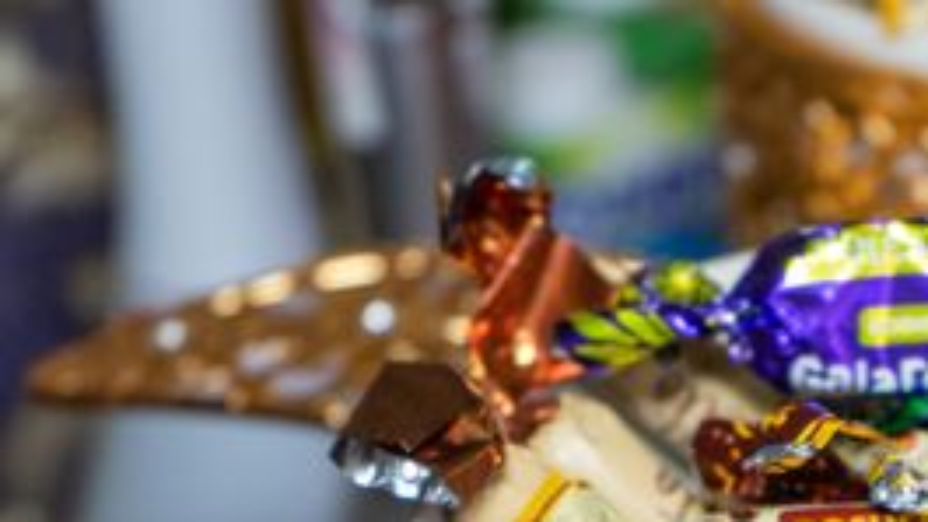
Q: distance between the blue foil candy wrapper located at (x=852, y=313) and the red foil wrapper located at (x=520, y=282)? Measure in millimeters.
45
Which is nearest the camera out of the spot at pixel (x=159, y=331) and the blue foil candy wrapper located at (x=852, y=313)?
blue foil candy wrapper located at (x=852, y=313)
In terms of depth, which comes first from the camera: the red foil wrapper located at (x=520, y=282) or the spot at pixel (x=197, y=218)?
red foil wrapper located at (x=520, y=282)
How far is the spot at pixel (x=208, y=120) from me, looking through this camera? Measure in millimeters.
749
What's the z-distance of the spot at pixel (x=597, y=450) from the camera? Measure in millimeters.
515
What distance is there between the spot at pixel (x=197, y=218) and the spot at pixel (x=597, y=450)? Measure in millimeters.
265
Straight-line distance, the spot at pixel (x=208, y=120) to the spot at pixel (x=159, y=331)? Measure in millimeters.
159
